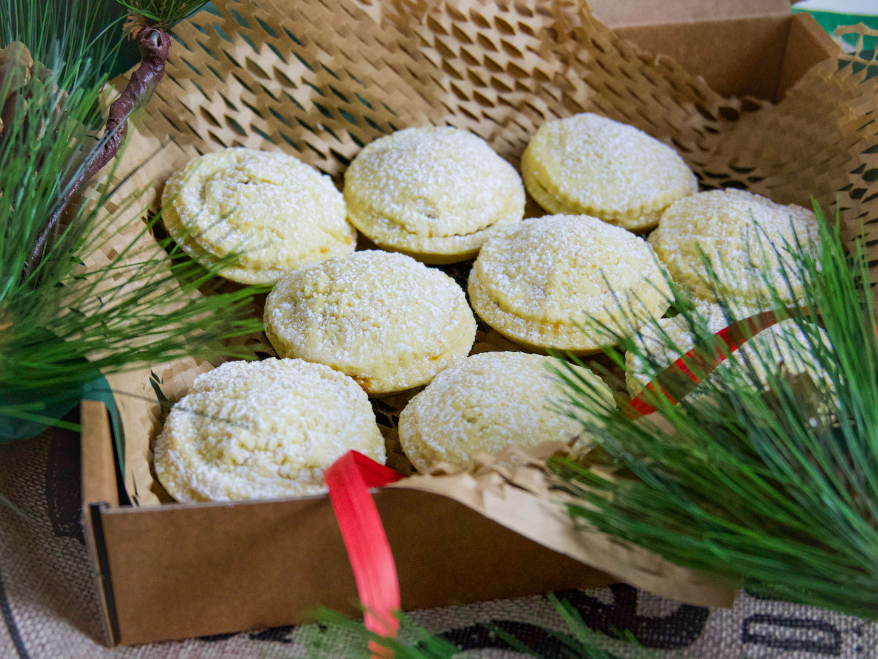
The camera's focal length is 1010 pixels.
Let me know whether the brown twig near (114, 126) exceeds 2 cm in width. Write 1 for yes and 0 for no.
0
